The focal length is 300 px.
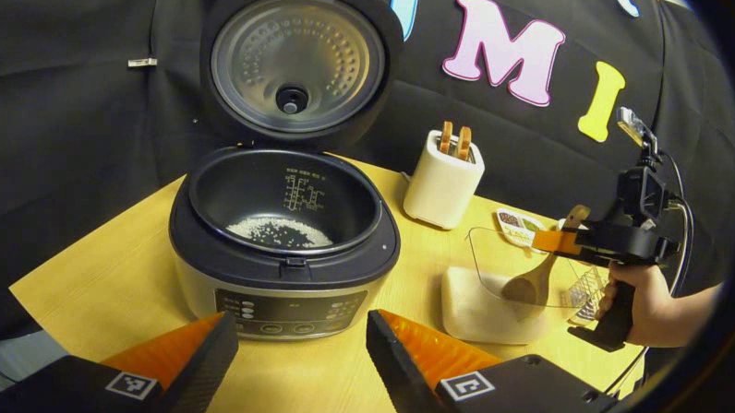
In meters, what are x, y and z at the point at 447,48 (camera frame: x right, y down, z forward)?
(0.243, -0.471, 0.676)

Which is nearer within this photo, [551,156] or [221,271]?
[221,271]

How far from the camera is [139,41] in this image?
54.5 cm

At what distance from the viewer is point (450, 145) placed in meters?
0.61

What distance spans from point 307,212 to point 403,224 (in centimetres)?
23.5

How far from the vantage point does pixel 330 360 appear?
292 mm

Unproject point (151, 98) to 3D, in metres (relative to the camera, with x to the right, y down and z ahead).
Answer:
(-0.664, -0.387, 0.685)

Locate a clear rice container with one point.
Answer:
(487, 288)

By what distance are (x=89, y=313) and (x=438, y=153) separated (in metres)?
0.62

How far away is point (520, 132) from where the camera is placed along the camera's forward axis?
767mm

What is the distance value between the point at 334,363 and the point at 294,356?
47mm

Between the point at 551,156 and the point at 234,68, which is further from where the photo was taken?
the point at 551,156

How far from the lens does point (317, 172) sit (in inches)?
15.41

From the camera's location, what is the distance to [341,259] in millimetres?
244

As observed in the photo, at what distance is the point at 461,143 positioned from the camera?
55.7 cm

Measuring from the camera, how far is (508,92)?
2.352 feet

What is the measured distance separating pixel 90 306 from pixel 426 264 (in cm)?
51.1

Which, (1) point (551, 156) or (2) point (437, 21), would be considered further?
(1) point (551, 156)
